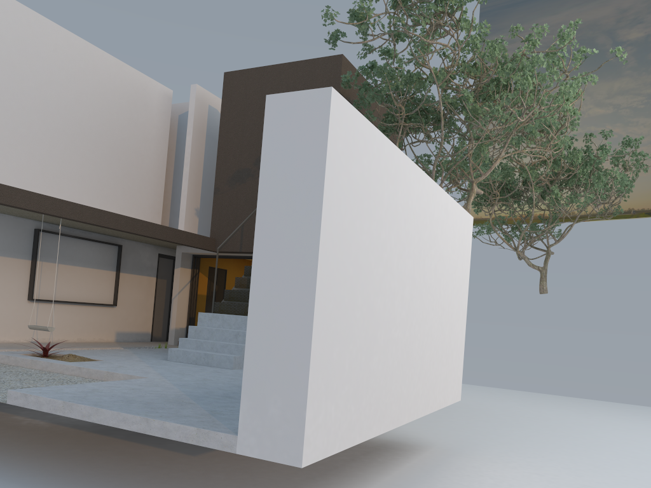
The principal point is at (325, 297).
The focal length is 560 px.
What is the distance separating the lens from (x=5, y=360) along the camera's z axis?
7226 millimetres

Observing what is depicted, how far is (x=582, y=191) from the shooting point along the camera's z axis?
14.1 meters

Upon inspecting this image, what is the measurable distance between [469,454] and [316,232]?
4.62 m

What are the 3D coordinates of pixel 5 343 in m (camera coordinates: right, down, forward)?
(-5.43, 0.79, 9.52)

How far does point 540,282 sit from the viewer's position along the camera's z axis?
14.8 meters

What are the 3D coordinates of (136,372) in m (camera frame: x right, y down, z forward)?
(-2.21, 0.87, 6.54)

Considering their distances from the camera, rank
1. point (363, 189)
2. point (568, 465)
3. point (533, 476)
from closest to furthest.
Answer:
point (363, 189), point (533, 476), point (568, 465)

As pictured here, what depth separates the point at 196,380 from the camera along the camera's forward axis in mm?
6227

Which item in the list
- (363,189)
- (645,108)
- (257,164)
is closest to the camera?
(363,189)

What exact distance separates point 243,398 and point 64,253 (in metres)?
8.36

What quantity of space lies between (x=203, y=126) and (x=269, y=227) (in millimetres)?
9992

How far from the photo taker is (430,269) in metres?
5.62

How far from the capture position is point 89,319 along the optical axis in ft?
36.8

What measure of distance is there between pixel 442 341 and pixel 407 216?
6.09ft

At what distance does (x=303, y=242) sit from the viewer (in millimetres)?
3510

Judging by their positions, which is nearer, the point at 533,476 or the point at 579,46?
the point at 533,476

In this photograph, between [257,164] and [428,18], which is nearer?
[428,18]

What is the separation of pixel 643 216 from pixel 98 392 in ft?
59.0

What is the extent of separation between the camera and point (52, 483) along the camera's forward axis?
4684 mm

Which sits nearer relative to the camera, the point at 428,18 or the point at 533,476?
the point at 533,476

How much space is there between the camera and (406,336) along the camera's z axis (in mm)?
5068

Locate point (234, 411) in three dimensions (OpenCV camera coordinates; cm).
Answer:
(-73, 92, 450)

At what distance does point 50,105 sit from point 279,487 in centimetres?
860
